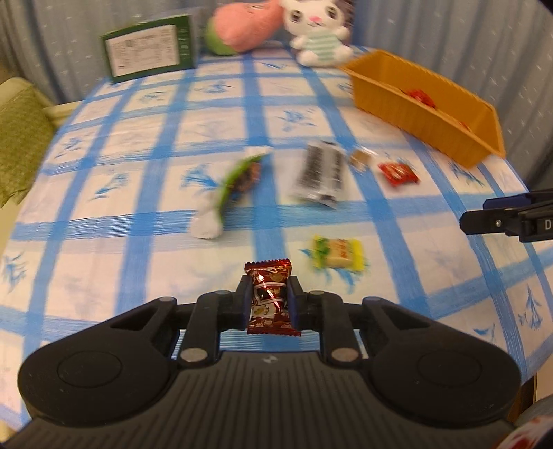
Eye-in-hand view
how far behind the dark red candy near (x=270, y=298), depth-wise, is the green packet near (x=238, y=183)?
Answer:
Looks like 90 mm.
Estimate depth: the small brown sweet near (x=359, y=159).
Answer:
Its depth is about 284 mm.
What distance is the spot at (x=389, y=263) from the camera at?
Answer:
It's about 214 mm away.
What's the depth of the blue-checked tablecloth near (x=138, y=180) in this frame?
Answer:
Looks like 268 mm.
